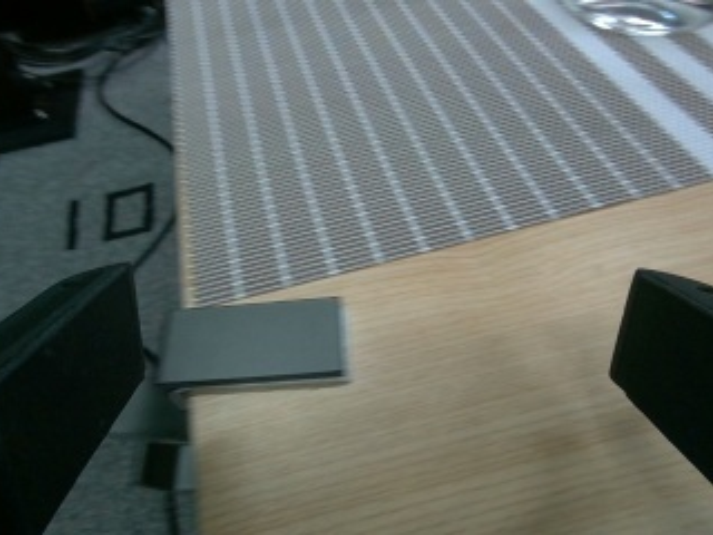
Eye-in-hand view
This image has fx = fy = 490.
When the spot at pixel (591, 266) and the spot at pixel (279, 36) are compared by camera distance, the farther is the spot at pixel (279, 36).
Judging by eye, the spot at pixel (495, 181) is 148 mm from the camera.
The spot at pixel (469, 449) lies at roughly 103 mm from the camera.
The estimated depth of the spot at pixel (304, 181) from the camera is 152 mm.
Relative to the camera, the spot at pixel (333, 288) sits at a depth of 127 mm.
The spot at pixel (25, 177) is at a depth of 1090 mm.
